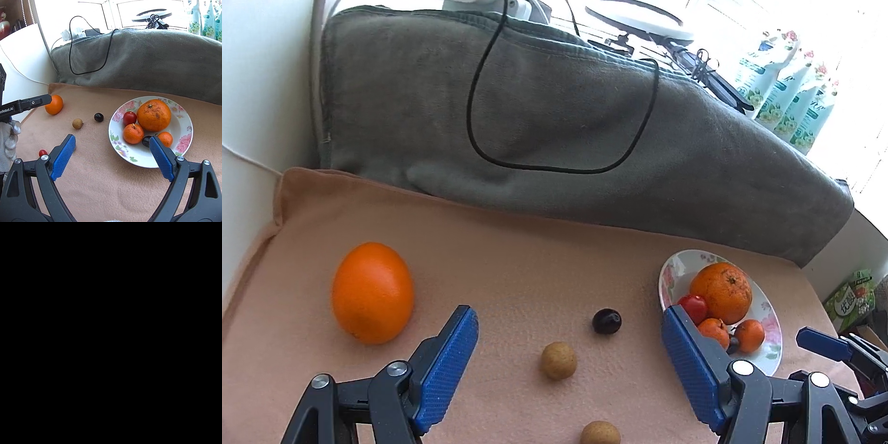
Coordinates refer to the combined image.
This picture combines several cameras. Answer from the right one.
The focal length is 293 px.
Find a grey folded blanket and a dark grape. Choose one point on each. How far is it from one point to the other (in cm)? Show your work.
Grey folded blanket: at (527, 115), depth ≈ 23.8 cm
Dark grape: at (606, 321), depth ≈ 23.9 cm
Offset across the image ≈ 18.9 cm
Depth offset = 23.9 - 23.8 = 0.1 cm
Straight-line distance = sqrt(offset across the image^2 + depth offset^2) = sqrt(18.9^2 + 0.1^2) = 18.9 cm
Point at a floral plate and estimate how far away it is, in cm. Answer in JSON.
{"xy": [768, 343], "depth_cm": 26.3}
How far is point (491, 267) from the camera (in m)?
0.261
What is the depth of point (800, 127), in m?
0.457
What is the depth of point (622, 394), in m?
0.208
